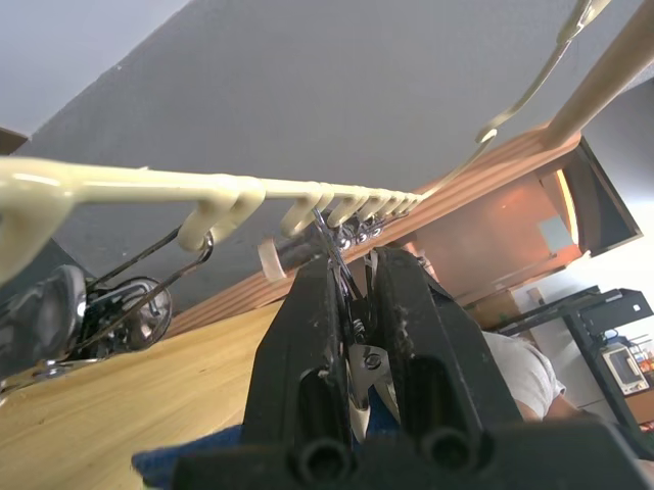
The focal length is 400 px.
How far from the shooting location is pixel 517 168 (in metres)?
0.452

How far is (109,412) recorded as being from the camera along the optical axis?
303 mm

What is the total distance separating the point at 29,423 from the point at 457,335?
30.2 centimetres

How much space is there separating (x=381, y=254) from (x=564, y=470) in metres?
0.051

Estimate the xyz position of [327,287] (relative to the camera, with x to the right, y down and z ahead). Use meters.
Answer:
(0.000, 0.009, 0.083)

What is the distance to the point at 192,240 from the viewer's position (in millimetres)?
87

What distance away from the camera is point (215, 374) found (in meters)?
0.403

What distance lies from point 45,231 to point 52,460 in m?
0.278

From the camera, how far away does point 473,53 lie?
2.296 ft

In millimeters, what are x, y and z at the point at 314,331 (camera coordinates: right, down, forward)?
(-2, 15, 70)

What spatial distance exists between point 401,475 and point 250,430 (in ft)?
0.079

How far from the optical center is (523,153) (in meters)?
0.449

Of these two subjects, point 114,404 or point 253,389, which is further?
point 114,404

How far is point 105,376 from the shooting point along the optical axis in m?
0.312

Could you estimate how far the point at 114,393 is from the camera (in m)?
0.311

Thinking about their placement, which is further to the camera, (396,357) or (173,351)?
(173,351)

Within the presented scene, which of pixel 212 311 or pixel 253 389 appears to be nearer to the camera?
pixel 253 389

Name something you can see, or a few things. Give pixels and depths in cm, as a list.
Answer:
- metal clip (372,360): 8.8 cm
